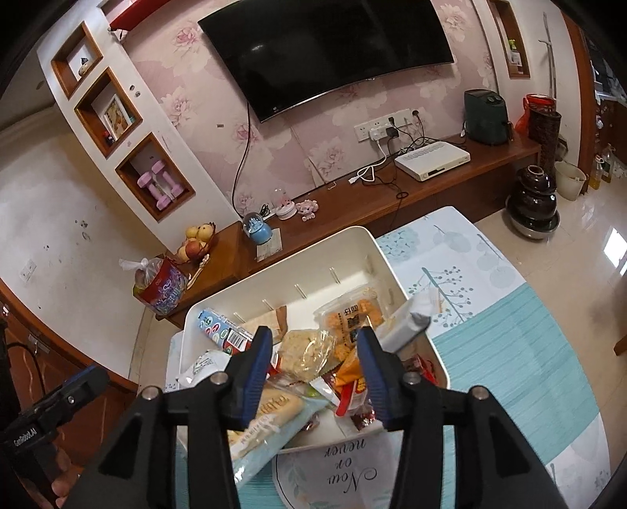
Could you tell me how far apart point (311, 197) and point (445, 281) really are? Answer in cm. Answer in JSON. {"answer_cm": 99.0}
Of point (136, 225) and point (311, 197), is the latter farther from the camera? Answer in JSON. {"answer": false}
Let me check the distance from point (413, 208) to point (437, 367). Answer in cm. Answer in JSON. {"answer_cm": 89.3}
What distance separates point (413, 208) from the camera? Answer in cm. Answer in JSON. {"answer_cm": 93.5}
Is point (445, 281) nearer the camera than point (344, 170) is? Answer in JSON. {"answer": true}
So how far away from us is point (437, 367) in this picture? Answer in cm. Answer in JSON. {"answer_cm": 17.3}
